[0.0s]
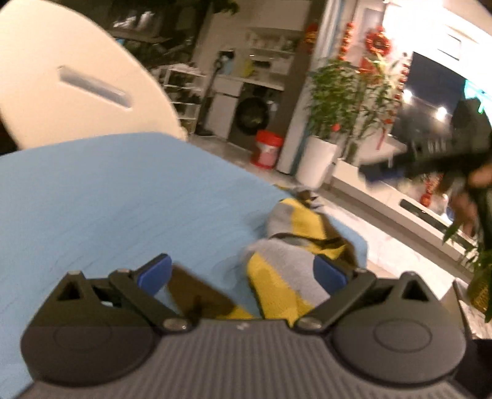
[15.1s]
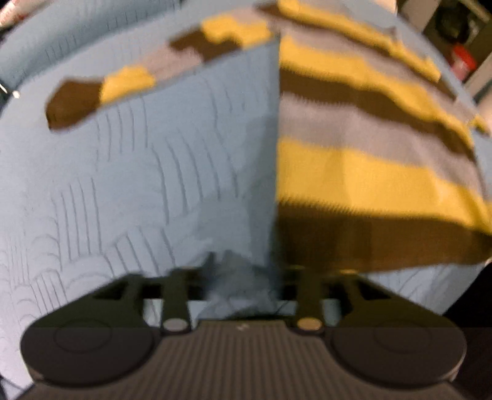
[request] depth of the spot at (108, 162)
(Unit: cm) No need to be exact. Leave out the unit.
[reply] 21
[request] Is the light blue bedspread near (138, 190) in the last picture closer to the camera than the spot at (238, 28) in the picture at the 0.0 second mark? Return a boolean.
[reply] true
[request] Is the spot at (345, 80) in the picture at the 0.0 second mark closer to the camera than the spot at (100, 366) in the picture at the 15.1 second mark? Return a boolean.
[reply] false
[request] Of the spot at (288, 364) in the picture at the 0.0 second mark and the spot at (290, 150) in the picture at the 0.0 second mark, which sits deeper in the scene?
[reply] spot at (290, 150) in the picture at the 0.0 second mark
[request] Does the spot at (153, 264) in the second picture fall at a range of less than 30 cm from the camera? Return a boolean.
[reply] true
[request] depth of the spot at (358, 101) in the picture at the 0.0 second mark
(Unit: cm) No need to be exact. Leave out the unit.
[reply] 219
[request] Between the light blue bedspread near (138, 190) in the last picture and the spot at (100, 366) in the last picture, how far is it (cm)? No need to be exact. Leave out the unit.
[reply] 18
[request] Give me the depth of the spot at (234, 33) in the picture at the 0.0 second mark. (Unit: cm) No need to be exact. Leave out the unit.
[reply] 298
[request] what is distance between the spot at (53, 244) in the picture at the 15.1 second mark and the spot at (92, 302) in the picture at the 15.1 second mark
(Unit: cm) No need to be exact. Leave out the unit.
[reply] 19
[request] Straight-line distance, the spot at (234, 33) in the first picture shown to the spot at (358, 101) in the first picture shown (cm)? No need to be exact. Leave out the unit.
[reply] 235
